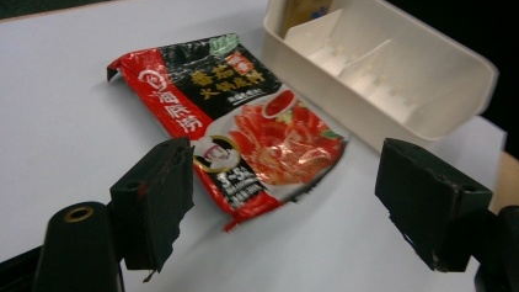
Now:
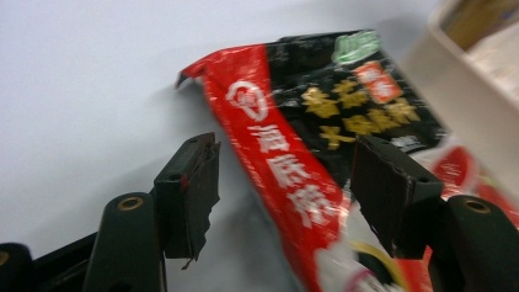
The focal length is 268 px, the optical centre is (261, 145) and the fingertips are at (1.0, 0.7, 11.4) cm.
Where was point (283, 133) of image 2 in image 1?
[175, 94]
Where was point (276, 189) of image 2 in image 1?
[169, 118]
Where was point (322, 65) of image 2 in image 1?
[202, 57]
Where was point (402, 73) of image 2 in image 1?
[253, 56]
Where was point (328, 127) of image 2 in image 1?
[204, 89]
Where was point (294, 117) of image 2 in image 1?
[182, 86]
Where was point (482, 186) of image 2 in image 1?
[296, 108]
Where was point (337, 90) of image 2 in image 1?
[214, 71]
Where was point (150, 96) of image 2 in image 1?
[91, 88]
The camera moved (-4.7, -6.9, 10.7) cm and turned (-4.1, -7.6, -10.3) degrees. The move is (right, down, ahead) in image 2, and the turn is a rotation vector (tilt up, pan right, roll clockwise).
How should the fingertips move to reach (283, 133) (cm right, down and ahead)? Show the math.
In image 1: (175, 94)
Lens distortion: small
Corrected for the turn = (175, 94) rotated by (4.1, 7.6, 10.3) degrees = (223, 64)
Parallax in y = 64 - 133 = -69 px
Pixels from centre = 64 - 145 = -81 px
Depth = (focal length * move down - pixels from centre * move ahead) / parallax = (268 * (-6.9) - (-81) * 10.7) / (-69) = (-1849.2 - (-866.7)) / (-69) = -982.5 / (-69) = 14.2 cm
Right of the camera = (x - centre x) * depth / focal length = (283 - 261) * 14.2 / 268 = 1.2 cm
Down from the camera = (y - centre y) * depth / focal length = (133 - 145) * 14.2 / 268 = -0.6 cm
From the fingertips = (right, down, depth) - fingertips = (1.2, -0.6, 14.2) - (1.0, 0.7, 11.4) = (0.2, -1.3, 2.8) cm
Would closing now pinch that exact spot? no
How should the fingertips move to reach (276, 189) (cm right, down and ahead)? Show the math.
In image 1: (169, 118)
Lens distortion: small
Corrected for the turn = (169, 118) rotated by (4.1, 7.6, 10.3) degrees = (214, 87)
Parallax in y = 87 - 189 = -102 px
Pixels from centre = 87 - 145 = -58 px
Depth = (focal length * move down - pixels from centre * move ahead) / parallax = (268 * (-6.9) - (-58) * 10.7) / (-102) = (-1849.2 - (-620.6)) / (-102) = -1228.6 / (-102) = 12.0 cm
Right of the camera = (x - centre x) * depth / focal length = (276 - 261) * 12.0 / 268 = 0.7 cm
Down from the camera = (y - centre y) * depth / focal length = (189 - 145) * 12.0 / 268 = 2.0 cm
From the fingertips = (right, down, depth) - fingertips = (0.7, 2.0, 12.0) - (1.0, 0.7, 11.4) = (-0.3, 1.3, 0.6) cm
Would closing now pinch that exact spot? maybe
